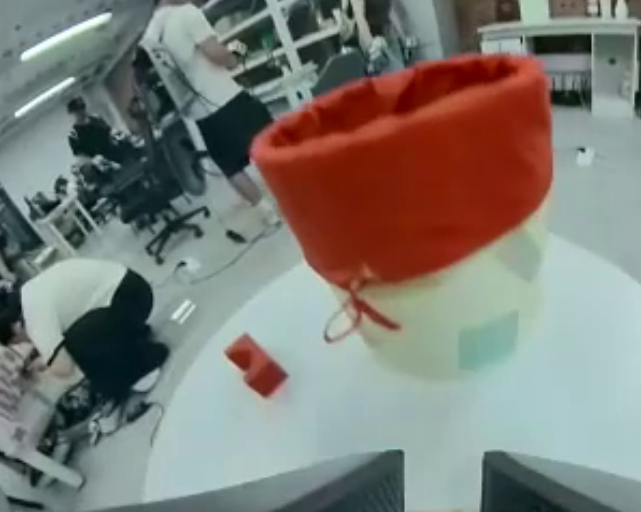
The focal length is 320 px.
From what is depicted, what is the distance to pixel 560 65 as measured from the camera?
194.1 centimetres

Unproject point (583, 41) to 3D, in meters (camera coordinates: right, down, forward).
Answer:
(1.844, -1.781, 1.731)

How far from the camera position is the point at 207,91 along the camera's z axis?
1.606 meters

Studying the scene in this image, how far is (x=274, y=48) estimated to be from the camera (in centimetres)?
312.7

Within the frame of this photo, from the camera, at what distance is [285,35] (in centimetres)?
281.8

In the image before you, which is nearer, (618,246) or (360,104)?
(360,104)

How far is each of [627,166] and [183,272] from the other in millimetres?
2704

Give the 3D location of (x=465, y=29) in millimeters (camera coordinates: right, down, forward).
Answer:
(1098, -2047, 2377)

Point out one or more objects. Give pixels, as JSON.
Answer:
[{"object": "table", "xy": [620, 381]}, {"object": "container", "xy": [409, 196]}]

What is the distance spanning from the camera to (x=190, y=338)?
1.592m

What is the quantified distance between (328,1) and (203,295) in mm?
2898

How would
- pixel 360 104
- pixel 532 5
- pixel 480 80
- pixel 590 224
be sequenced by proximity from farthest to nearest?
pixel 532 5
pixel 590 224
pixel 360 104
pixel 480 80

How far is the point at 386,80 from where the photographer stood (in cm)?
24.5

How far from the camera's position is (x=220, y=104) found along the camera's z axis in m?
1.650

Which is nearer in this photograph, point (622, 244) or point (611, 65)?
point (622, 244)

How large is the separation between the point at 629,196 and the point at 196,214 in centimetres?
295.2

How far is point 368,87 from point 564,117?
2474mm

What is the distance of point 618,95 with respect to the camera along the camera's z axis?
5.244 ft
